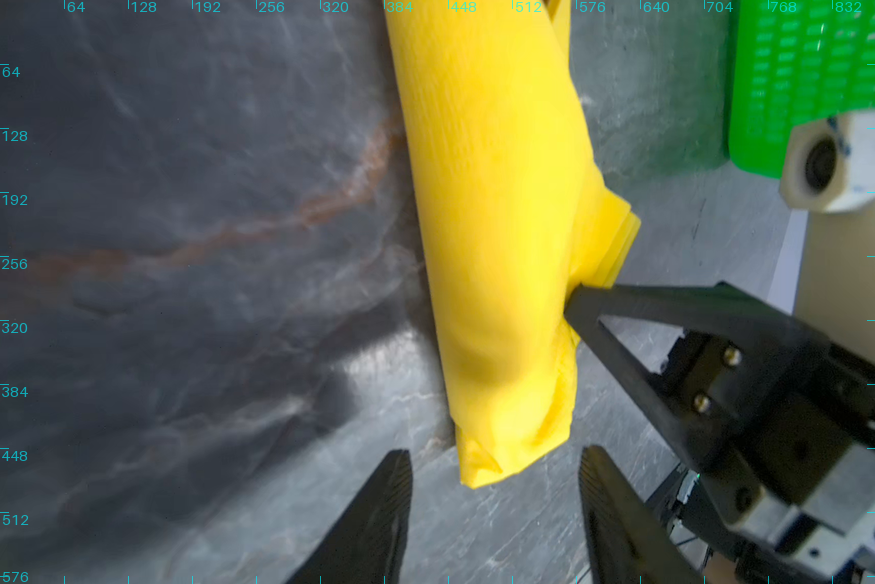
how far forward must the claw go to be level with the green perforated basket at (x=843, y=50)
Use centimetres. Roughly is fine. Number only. 14
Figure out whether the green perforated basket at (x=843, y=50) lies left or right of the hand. right
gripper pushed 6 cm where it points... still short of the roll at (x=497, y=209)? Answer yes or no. no
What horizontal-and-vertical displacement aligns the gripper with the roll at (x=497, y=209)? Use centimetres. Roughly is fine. right by 0, up by 6
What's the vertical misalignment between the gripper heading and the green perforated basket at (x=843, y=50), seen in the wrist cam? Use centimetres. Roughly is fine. up by 10
